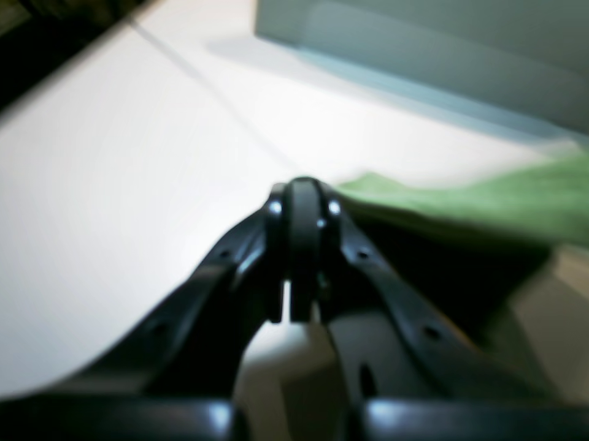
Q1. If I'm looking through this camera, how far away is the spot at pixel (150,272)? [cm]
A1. around 32.8 cm

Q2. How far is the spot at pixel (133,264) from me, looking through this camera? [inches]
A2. around 13.0 in

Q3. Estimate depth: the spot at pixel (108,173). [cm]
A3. around 39.7 cm

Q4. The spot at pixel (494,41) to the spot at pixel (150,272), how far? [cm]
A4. around 72.1 cm

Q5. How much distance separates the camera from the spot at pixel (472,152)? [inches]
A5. around 23.5 in

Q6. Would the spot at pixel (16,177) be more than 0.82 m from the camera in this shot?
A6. no

